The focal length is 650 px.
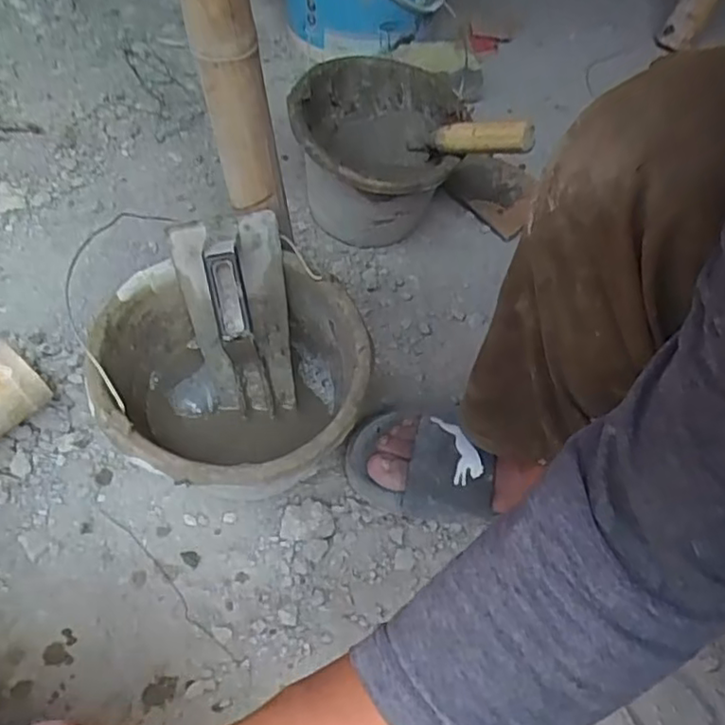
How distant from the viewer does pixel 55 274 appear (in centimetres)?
80.9

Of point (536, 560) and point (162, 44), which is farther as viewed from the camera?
point (162, 44)

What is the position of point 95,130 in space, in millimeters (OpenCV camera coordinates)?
(-381, -331, 929)

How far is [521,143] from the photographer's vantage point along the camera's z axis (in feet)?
2.344

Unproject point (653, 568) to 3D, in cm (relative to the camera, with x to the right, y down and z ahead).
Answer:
(13.2, 9.3, 29.5)

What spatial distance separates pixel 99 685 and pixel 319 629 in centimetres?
18.3

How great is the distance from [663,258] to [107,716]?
519 millimetres

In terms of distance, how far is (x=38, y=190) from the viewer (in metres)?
0.868

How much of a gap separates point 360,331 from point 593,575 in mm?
313

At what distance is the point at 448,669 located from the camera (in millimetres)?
291

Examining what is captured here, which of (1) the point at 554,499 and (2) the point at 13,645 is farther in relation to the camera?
(2) the point at 13,645

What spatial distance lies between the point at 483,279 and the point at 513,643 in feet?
2.049

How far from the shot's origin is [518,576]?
0.983 ft

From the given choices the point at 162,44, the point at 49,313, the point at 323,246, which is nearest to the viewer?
the point at 49,313

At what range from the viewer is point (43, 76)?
988mm

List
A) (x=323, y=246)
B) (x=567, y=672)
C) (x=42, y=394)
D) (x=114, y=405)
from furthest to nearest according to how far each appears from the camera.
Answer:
(x=323, y=246), (x=42, y=394), (x=114, y=405), (x=567, y=672)

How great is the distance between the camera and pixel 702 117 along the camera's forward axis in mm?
265

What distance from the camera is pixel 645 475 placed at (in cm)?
27.9

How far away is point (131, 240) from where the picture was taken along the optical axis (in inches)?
32.73

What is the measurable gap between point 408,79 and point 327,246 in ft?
0.843

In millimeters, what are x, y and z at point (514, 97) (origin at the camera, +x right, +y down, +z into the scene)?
(266, -463, 1142)

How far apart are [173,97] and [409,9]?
1.312 feet

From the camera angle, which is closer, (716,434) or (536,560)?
(716,434)
